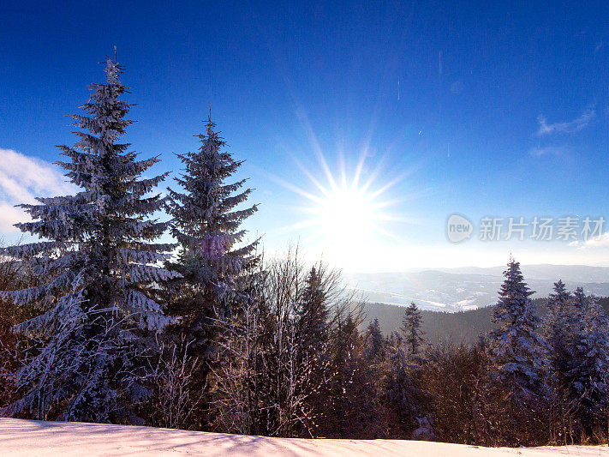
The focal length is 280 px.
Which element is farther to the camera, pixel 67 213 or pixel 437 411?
pixel 437 411

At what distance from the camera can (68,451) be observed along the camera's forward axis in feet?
8.98

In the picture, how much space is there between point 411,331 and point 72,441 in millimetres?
38434

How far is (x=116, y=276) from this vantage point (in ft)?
33.1

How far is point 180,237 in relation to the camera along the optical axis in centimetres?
1271

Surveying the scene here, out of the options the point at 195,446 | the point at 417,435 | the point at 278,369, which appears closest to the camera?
the point at 195,446

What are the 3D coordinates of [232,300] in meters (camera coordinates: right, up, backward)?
(-3.27, -3.24, -12.23)

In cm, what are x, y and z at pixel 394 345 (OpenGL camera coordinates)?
(1159, -1525, -3643)

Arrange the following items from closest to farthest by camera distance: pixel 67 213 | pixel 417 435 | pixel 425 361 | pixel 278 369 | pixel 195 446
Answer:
pixel 195 446 < pixel 278 369 < pixel 67 213 < pixel 417 435 < pixel 425 361

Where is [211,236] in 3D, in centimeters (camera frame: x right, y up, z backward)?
(-443, -38, -1289)

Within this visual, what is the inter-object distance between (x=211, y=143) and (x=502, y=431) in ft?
75.9

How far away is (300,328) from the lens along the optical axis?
987 cm

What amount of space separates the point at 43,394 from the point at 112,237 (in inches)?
203

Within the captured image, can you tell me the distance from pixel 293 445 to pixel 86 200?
10464 mm

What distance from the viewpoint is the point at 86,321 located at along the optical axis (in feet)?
30.5

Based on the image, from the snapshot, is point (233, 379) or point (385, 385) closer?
point (233, 379)

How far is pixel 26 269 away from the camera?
924 centimetres

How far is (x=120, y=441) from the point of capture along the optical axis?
10.5 feet

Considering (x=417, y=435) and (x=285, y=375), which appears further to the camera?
(x=417, y=435)

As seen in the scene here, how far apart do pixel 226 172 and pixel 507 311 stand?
2110 cm

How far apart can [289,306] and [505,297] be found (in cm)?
1842

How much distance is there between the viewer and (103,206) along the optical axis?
9.42m

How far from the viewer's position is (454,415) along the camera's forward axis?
20137 millimetres
